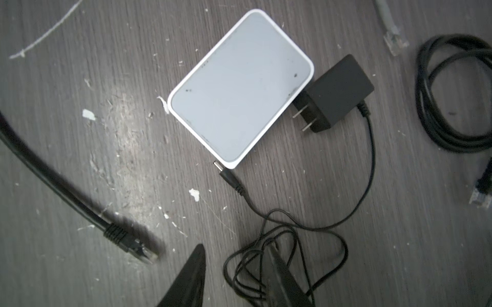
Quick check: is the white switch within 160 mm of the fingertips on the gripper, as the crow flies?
Yep
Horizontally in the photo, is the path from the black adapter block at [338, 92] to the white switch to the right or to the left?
left
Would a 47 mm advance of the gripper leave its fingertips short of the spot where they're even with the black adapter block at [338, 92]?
Yep
